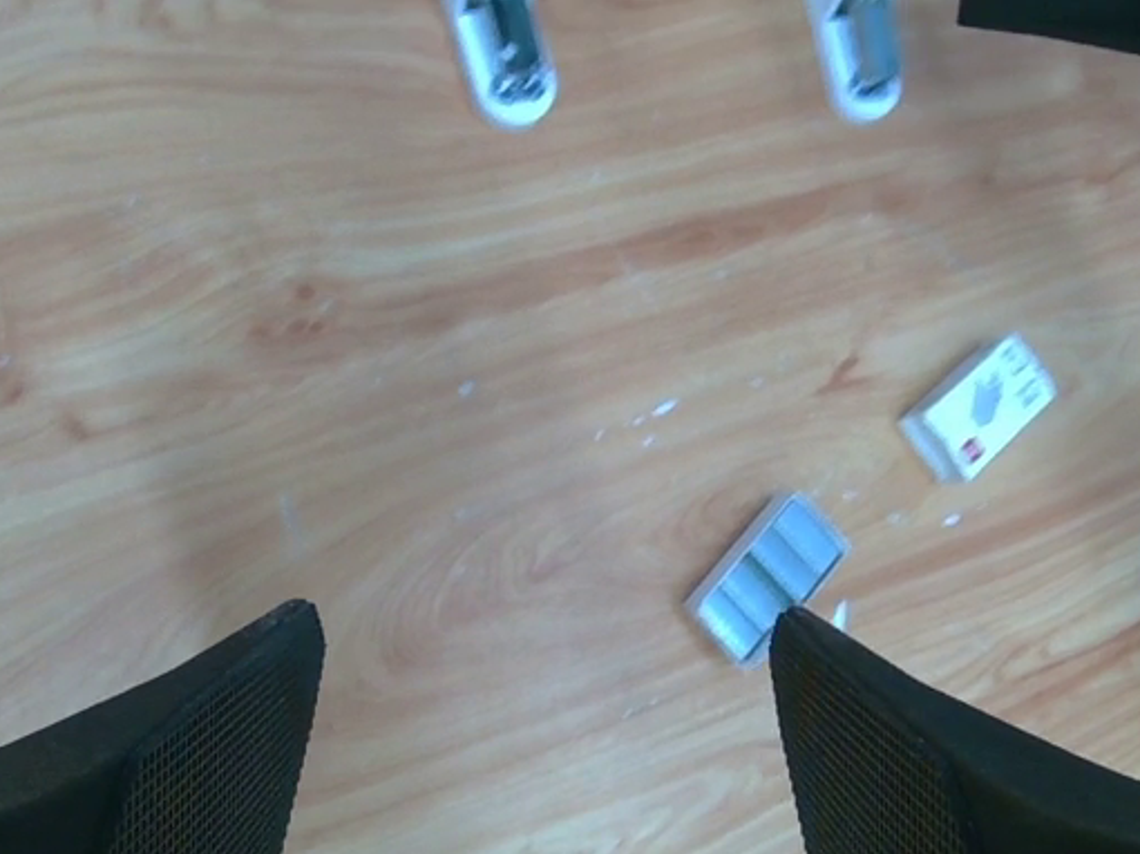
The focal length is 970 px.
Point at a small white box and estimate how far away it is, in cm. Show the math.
Pixel: (960, 425)
Edges: (924, 459), (1035, 359)
Span in pixels = √((1035 - 924)² + (459 - 359)²) = 149 px
Physical span ≈ 5.9 cm
Depth = focal length × physical span / span in pixels = 970 × 5.9 / 149 = 38.4 cm
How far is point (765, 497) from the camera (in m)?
0.346
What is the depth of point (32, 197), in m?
0.278
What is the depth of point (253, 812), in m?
0.118
